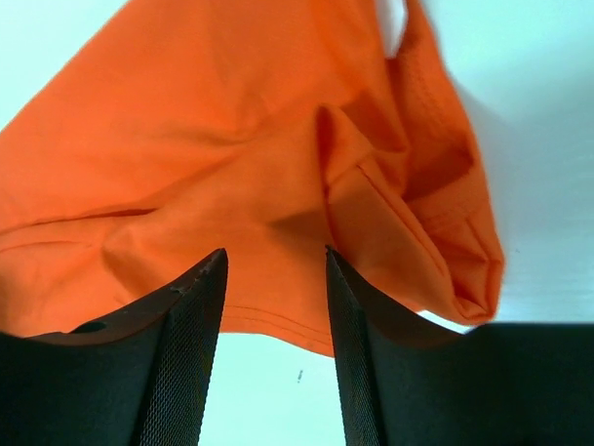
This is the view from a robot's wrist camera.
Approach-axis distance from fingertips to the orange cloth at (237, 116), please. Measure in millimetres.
About 79 millimetres.
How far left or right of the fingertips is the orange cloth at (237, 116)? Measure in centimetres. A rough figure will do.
Left by 2 centimetres.
